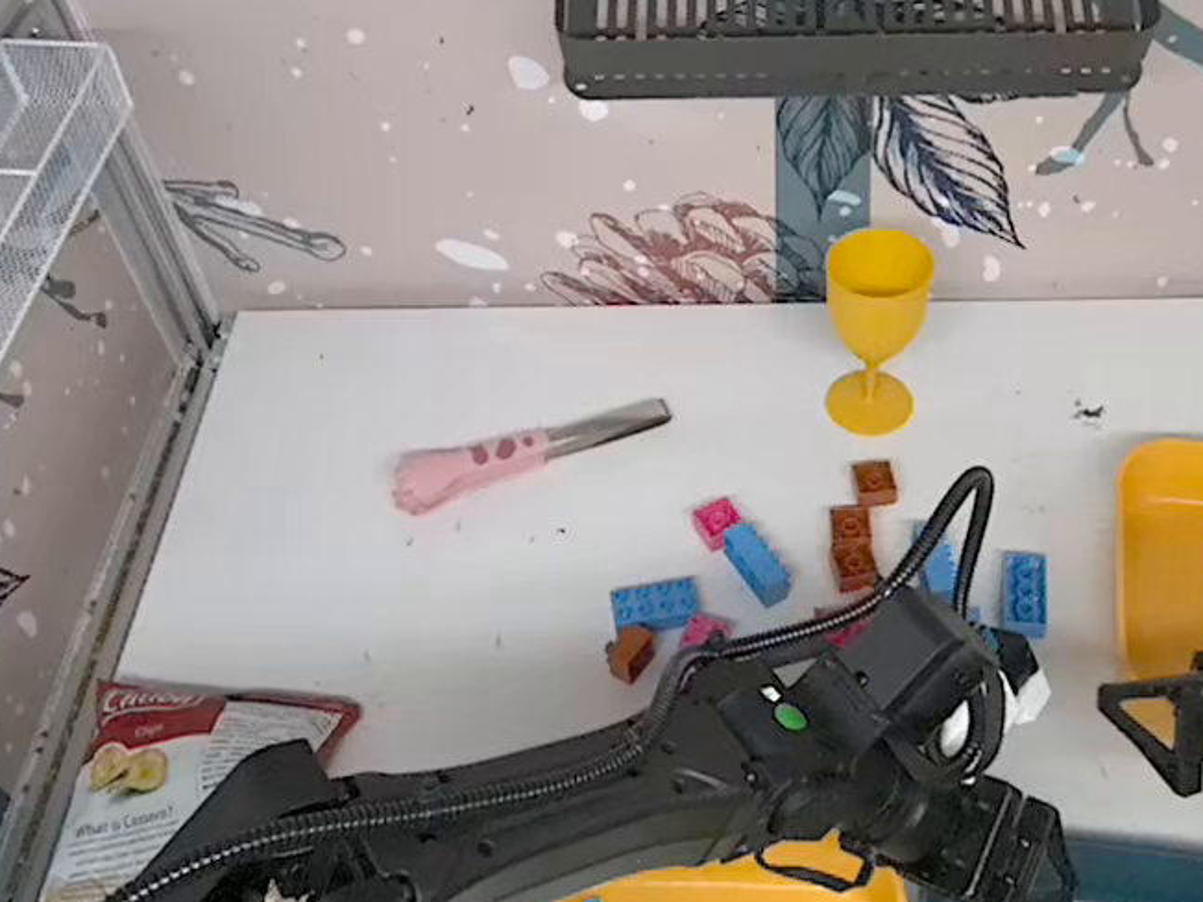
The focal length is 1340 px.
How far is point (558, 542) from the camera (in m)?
1.09
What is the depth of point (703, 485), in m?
1.10
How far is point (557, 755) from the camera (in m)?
0.54
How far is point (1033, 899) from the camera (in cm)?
72.7
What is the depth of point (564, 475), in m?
1.14
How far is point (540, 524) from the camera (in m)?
1.10
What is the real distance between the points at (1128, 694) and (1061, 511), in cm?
35.9
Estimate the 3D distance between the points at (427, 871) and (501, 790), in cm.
4.8
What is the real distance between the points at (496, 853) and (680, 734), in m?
0.11
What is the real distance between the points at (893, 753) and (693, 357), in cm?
62.0
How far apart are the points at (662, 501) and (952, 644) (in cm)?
50.0
